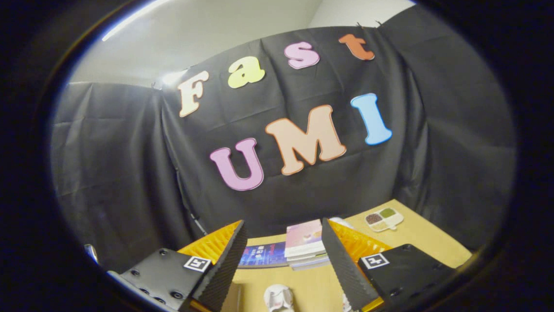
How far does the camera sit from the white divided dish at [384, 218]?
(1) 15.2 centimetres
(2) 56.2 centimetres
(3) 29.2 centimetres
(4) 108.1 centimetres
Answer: 2
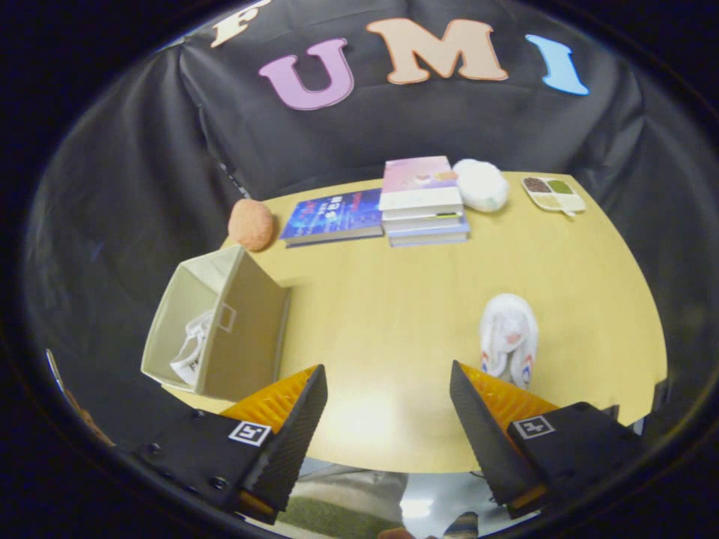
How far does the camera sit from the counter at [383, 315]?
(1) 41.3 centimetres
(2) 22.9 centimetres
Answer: 1
